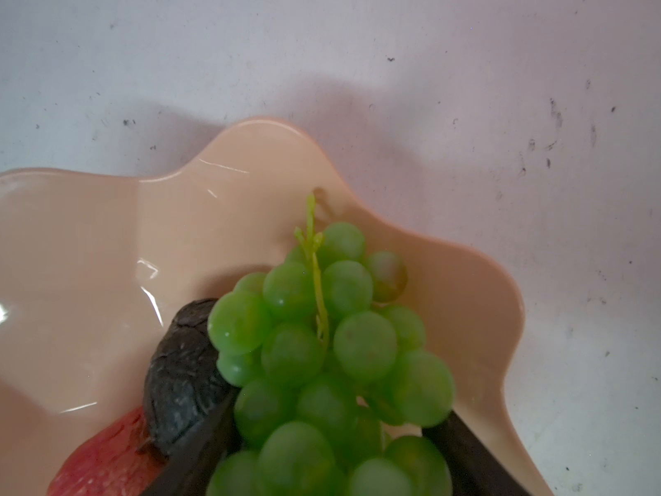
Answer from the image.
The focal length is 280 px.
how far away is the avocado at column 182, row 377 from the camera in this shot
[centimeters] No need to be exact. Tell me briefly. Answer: Around 11 cm.
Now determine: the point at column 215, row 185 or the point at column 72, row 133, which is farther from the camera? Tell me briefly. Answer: The point at column 72, row 133 is farther.
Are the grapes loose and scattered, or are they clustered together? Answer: Clustered together in a bunch
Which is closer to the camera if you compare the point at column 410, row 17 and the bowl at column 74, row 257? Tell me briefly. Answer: The bowl at column 74, row 257 sits closer.
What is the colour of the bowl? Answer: Pale pink or peach
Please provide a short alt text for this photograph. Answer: A bunch of green grapes rests beside a dark, wrinkled item and a red item in a wavy-edged, peach-coloured bowl on a white surface.
